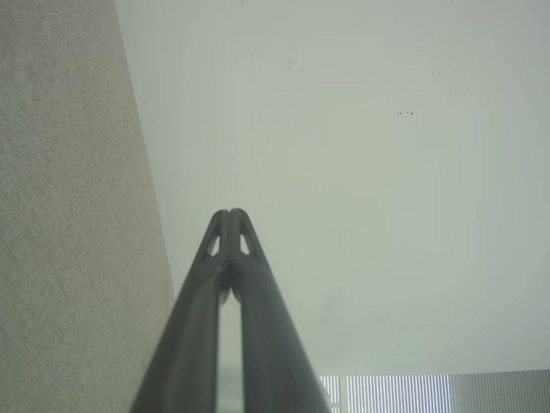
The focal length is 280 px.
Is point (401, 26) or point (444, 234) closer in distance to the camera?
point (401, 26)

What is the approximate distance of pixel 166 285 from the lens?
1.518 feet

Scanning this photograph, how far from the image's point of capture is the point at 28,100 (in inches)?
6.22

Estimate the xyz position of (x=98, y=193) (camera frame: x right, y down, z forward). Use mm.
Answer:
(-164, -12, 244)

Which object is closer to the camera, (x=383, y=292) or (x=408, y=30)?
(x=408, y=30)

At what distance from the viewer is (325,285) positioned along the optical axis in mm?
925

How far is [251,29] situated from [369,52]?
0.232m

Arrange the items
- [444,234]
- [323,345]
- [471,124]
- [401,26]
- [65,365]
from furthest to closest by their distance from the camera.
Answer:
[323,345] → [444,234] → [471,124] → [401,26] → [65,365]

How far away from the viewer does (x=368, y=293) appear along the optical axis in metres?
0.960

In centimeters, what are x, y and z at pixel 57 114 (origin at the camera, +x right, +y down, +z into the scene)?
(-16.1, -6.8, 18.7)

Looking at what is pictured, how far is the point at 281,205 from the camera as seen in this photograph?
0.731 m

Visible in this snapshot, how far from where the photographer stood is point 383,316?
0.996 metres

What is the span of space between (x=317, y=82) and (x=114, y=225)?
1.553 feet

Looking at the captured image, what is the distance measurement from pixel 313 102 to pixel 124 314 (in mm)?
512

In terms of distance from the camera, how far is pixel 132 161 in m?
0.326

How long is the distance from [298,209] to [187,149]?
0.317 meters

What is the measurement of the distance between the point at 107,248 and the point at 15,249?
11.3 cm

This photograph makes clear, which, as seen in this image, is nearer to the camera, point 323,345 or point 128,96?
point 128,96

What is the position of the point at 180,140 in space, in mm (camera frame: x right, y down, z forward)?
(-210, -147, 600)

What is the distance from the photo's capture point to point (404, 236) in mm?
828

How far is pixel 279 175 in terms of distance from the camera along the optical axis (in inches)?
26.83

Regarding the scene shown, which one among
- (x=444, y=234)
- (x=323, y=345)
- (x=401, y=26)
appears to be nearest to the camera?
(x=401, y=26)

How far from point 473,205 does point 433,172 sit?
0.567ft
